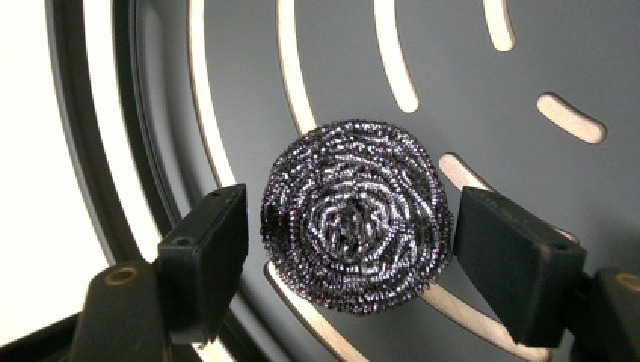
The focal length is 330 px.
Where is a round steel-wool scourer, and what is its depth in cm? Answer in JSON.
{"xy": [355, 216], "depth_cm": 8.2}
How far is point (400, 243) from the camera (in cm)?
8.1
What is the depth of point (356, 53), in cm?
13.2
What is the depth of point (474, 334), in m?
0.124
